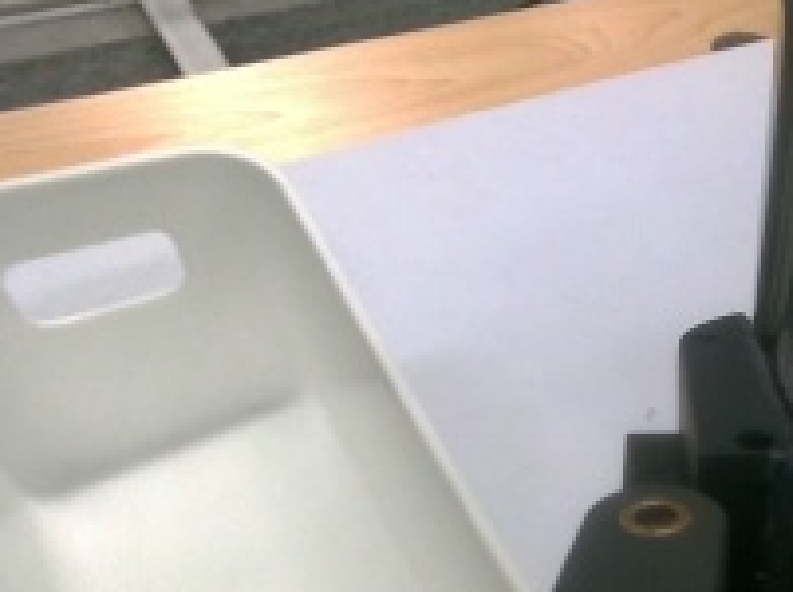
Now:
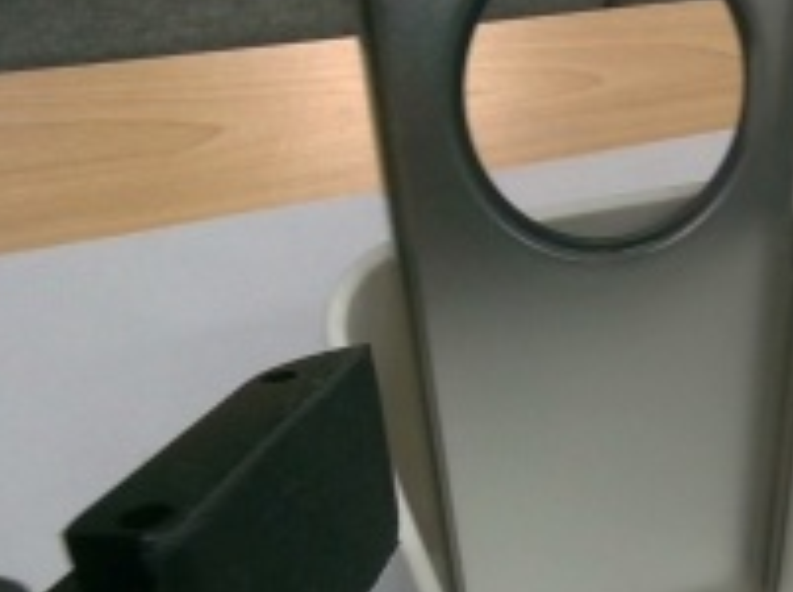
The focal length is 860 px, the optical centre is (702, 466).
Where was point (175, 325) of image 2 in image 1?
out of view
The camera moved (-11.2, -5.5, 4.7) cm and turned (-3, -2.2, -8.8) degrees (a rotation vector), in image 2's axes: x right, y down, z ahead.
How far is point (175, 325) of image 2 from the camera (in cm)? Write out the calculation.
Match in image 1: out of view, so can't triangulate
Estimated depth ≈ 23.0 cm
